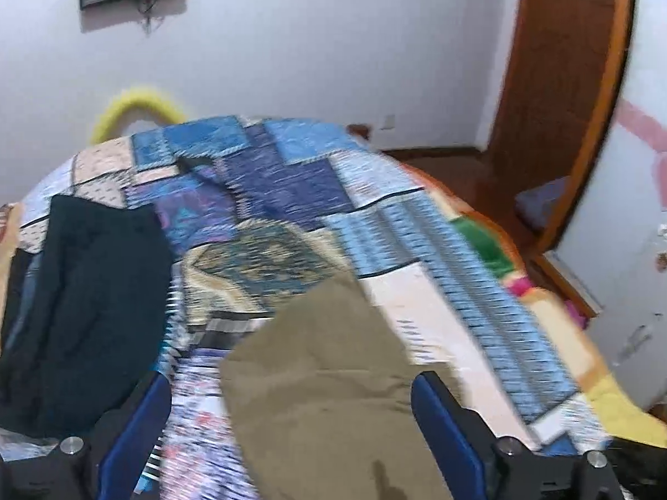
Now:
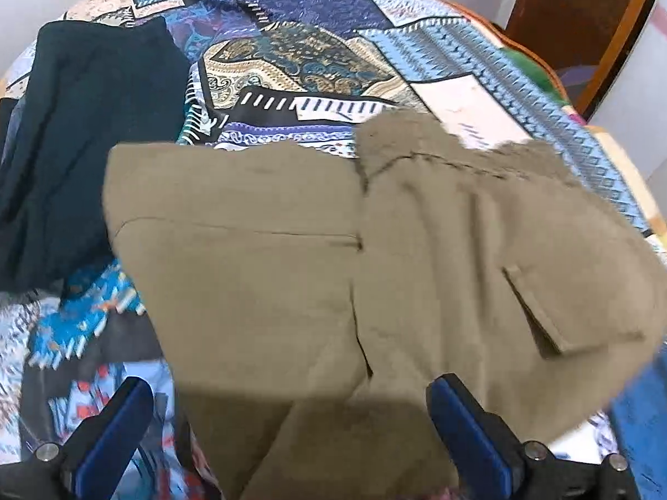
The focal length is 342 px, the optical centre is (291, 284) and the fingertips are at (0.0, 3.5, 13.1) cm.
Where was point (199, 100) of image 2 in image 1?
[178, 313]
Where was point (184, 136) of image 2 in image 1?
[165, 350]
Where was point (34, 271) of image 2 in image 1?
[47, 423]
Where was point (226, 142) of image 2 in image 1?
[199, 367]
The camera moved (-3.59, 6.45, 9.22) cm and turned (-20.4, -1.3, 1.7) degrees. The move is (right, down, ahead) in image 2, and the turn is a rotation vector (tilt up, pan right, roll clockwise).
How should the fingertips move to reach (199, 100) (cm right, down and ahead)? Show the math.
Match in image 1: (178, 313)
Lens distortion: too large to triangulate
Estimated depth ≈ 25.1 cm
Right of the camera ≈ -7.7 cm
Down from the camera ≈ -15.6 cm
Offset = (right, down, depth) - fingertips = (-7.7, -15.6, 25.1) - (0.0, 3.5, 13.1) = (-7.7, -19.1, 12.0) cm
Between the fingers? no
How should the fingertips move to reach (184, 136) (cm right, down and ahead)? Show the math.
Match in image 1: (165, 350)
Lens distortion: too large to triangulate
Estimated depth ≈ 22.4 cm
Right of the camera ≈ -7.8 cm
Down from the camera ≈ -10.9 cm
Offset = (right, down, depth) - fingertips = (-7.8, -10.9, 22.4) - (0.0, 3.5, 13.1) = (-7.8, -14.4, 9.3) cm
Between the fingers? no
